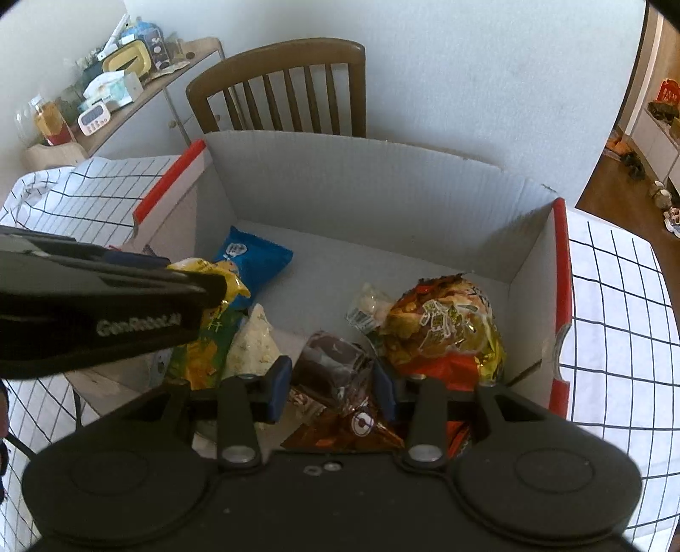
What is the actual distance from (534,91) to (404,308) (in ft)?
3.159

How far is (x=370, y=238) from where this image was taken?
10.57 inches

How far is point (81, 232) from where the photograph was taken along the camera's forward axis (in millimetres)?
365

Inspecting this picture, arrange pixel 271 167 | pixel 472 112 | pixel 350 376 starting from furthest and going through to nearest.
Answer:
pixel 472 112 → pixel 271 167 → pixel 350 376

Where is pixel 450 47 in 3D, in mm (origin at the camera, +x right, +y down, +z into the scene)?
(323, -671, 642)

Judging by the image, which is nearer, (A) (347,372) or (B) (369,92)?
(A) (347,372)

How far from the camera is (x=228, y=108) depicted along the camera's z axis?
2.310 ft

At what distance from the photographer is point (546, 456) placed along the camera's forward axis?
0.048 meters

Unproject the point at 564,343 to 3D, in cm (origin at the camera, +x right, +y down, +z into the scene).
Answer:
(19.7, 4.6, 21.5)

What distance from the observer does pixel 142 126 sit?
59.0cm

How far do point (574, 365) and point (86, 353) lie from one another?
0.303m

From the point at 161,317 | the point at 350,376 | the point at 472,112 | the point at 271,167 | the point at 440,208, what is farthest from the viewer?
the point at 472,112

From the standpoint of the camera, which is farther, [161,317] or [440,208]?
[440,208]

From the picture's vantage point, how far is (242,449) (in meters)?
0.057

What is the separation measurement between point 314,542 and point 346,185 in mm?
226

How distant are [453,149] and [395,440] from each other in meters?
1.042

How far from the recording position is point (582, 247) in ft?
0.847

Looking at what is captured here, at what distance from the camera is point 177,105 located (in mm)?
677

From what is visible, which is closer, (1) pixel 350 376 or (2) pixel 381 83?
(1) pixel 350 376

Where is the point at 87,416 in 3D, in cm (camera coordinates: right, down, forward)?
(-24.3, 12.6, 22.3)

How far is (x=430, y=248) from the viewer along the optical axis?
0.251 m

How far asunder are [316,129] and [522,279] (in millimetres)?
788

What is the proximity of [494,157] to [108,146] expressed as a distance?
3.699ft
